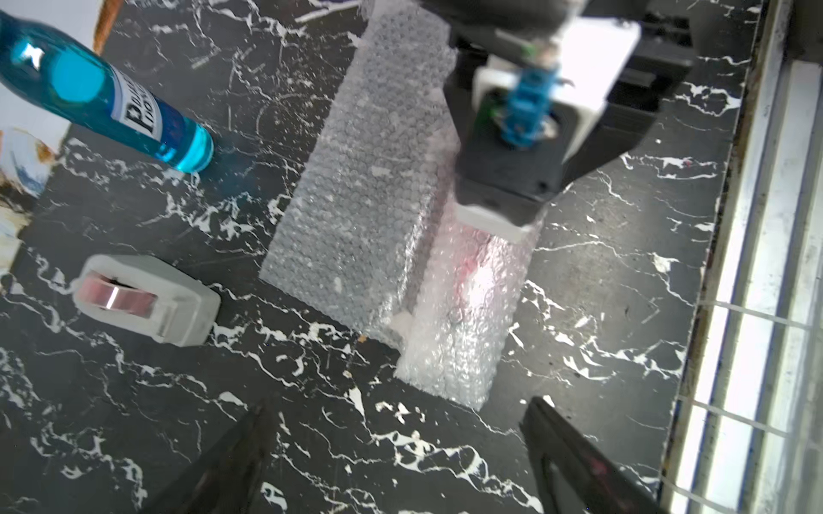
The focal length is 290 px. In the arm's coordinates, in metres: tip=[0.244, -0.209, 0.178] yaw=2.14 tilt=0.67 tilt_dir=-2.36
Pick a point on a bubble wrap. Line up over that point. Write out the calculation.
Bubble wrap: at (355, 200)
Spot straight below the gripper: (433, 346)
Gap right in the image ≈ -0.074 m
Gap up in the image ≈ 0.131 m
Image right, in the arm's axes = (cos(yaw), sin(yaw)) = (cos(2.14), sin(2.14)) = (-0.539, 0.842)
Image up, in the arm's axes = (-sin(yaw), cos(yaw)) = (-0.842, -0.539)
Move = gap right × image right + gap up × image up = -0.074 × (-0.539, 0.842) + 0.131 × (-0.842, -0.539) = (-0.070, -0.133) m
Target = tip + move = (0.244, -0.209) + (-0.070, -0.133) = (0.174, -0.342) m
Distance to move = √((-0.070)² + (-0.133)²) = 0.150 m
Lined up before moving (within 0.02 m)? 0.150 ≥ 0.02, so no
